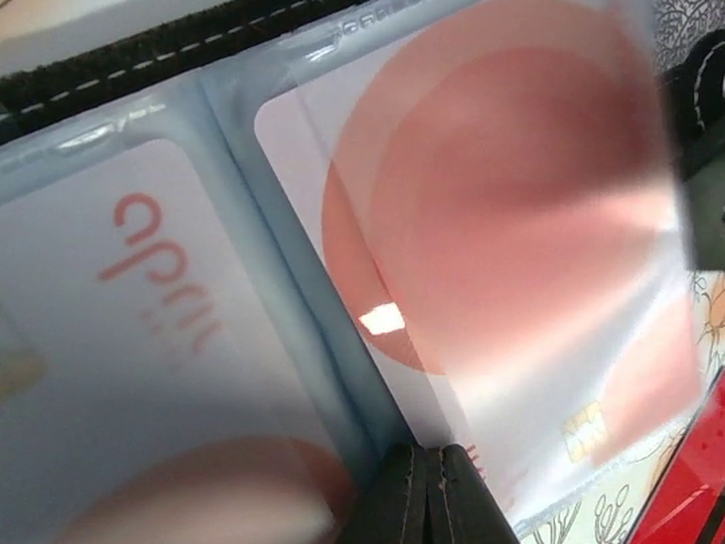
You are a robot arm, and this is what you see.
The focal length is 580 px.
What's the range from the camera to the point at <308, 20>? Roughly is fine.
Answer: 8cm
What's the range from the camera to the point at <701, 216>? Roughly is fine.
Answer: 9cm
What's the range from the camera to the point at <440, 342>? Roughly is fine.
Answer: 8cm
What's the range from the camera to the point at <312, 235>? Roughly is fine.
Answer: 7cm
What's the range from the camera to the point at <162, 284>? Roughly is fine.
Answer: 7cm
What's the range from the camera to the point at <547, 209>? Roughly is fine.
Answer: 9cm
